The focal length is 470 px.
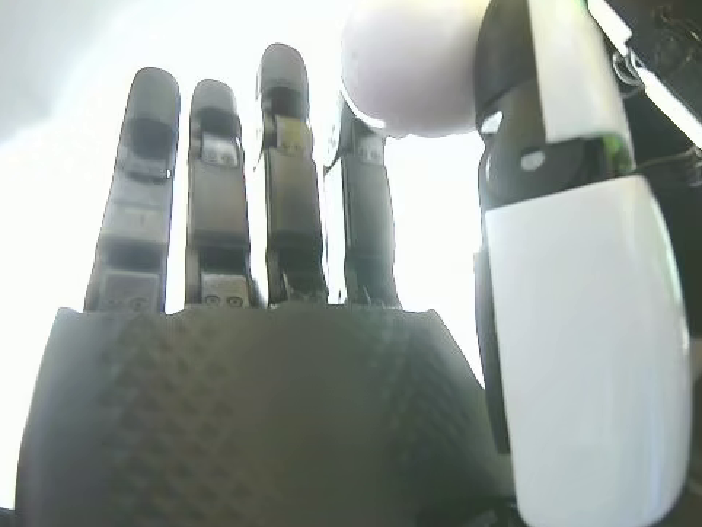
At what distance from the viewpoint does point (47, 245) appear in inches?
12.55

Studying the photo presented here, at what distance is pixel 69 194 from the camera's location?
31.7cm

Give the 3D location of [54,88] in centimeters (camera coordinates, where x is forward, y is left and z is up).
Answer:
(29.8, 18.6, 11.0)

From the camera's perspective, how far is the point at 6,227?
30.5 cm

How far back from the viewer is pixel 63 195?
31.5cm

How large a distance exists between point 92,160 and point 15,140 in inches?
1.73

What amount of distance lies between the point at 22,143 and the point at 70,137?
0.027 metres

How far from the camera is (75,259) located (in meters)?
0.329

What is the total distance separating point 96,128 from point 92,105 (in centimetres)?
1.5

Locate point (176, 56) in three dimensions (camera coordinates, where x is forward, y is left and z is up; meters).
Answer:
(0.322, 0.118, 0.141)

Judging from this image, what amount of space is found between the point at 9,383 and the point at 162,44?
0.259m

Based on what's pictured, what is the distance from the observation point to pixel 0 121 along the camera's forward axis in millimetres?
289

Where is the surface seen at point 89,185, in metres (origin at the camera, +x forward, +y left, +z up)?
(0.321, 0.175, 0.052)

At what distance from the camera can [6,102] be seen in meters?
0.288

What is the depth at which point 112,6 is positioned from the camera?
0.300 metres

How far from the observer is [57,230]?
319 millimetres
